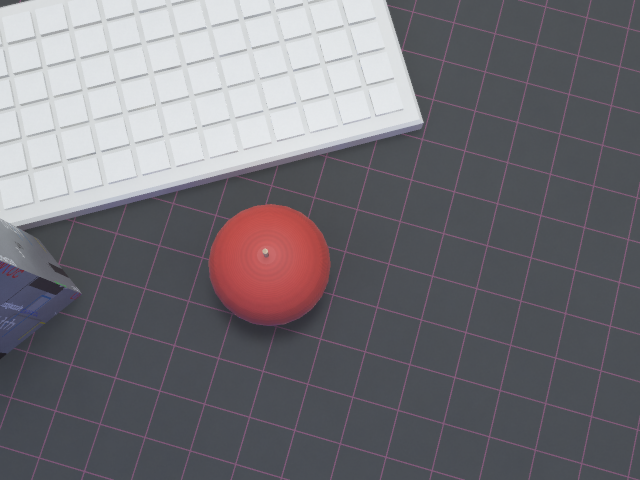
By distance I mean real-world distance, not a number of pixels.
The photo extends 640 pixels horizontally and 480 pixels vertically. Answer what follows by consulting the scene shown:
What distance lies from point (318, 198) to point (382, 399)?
11.7 cm

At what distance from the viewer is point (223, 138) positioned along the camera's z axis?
415 millimetres

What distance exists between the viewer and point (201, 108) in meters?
0.419

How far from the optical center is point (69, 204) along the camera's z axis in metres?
0.410

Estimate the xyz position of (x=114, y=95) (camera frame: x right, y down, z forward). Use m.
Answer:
(-0.115, -0.081, 0.420)

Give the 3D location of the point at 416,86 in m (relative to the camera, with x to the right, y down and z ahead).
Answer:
(0.056, -0.090, 0.440)

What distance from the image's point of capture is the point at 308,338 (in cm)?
41.1

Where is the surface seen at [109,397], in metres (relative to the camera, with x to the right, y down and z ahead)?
(-0.113, 0.085, 0.404)

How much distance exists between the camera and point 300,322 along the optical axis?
1.355ft

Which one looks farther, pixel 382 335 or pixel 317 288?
pixel 382 335

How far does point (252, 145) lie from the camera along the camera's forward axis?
0.415 metres

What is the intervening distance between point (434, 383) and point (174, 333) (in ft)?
0.472

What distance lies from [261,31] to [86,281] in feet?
0.562

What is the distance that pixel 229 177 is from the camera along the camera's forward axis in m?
0.426

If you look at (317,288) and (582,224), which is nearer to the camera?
(317,288)

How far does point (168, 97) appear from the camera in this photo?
420 millimetres

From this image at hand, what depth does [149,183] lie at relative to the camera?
41.3 cm

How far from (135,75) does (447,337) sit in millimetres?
227

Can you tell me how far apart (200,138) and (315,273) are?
0.109 metres

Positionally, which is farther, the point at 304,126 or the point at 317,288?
the point at 304,126

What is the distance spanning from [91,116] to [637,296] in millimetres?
320
